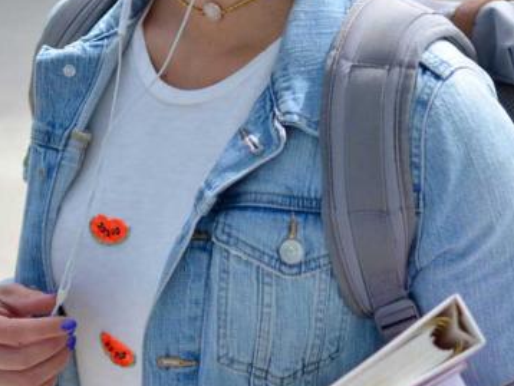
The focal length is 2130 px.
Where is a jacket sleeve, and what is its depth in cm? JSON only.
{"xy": [496, 290], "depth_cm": 163.1}
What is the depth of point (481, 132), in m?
1.629
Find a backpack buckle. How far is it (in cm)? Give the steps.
Position in the image: (395, 317)
Endpoints: (379, 329), (415, 304)
Size in the image = √((415 - 379)² + (329 - 304)²) = 44 px
Real size ≈ 3.4 cm
Depth = focal length · real size / size in the image = 2130 · 3.4 / 44 = 164.6 cm
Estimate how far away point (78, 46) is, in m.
1.840
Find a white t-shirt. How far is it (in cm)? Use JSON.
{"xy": [127, 300], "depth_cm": 177.2}
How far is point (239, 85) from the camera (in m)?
1.754
